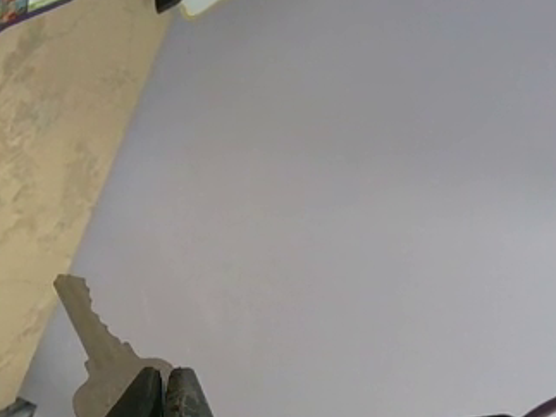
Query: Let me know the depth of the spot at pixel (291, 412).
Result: 80.8cm.
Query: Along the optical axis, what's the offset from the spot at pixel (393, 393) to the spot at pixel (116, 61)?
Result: -11.6cm.
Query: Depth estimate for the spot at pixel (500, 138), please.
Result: 80.4cm.
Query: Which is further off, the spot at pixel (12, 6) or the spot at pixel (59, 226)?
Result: The spot at pixel (59, 226).
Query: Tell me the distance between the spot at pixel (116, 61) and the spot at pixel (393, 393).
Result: 49.2cm.
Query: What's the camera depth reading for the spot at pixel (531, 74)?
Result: 80.5cm.
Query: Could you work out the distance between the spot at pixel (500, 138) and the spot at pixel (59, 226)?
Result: 50.8cm.
